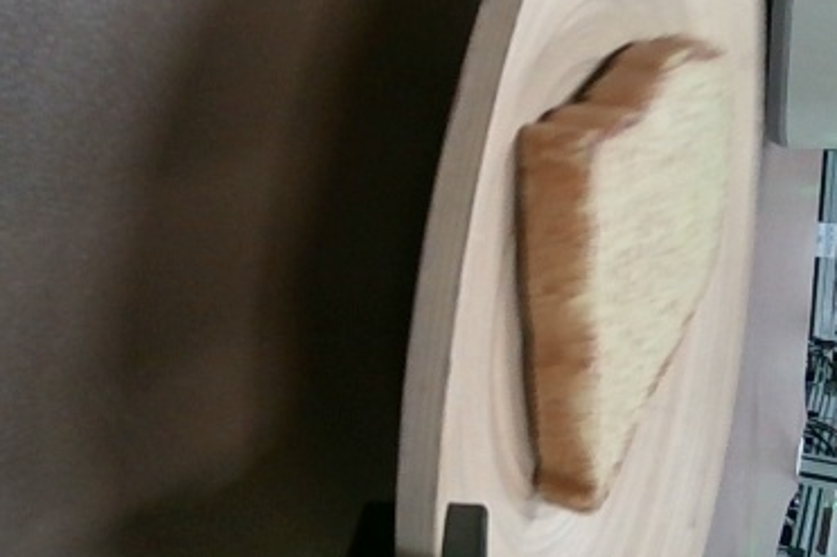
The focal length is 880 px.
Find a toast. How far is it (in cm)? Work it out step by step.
Location: (628, 271)
Opposite edges: (609, 489), (626, 45)
Apparent span = √((626 - 609)² + (489 - 45)²) = 444 px
Physical span ≈ 12.5 cm
Distance from the camera = focal length × physical span / apparent span = 880 × 12.5 / 444 = 24.8 cm
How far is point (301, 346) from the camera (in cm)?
17.6
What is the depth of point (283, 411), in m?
0.173
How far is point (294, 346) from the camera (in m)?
0.174
